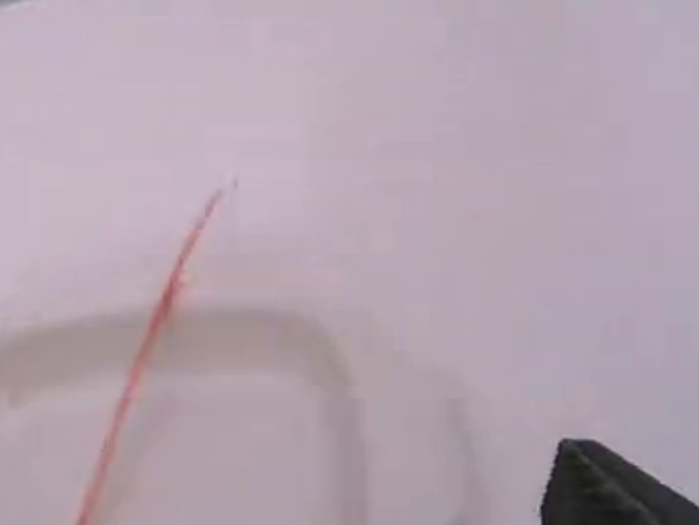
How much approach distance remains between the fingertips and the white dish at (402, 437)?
Around 13.9 centimeters to go.

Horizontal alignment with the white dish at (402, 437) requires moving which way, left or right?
For the white dish at (402, 437), it's right.

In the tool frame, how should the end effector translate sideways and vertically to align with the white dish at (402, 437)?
It's 5.3 centimeters right and 11.8 centimeters down in the gripper's frame.

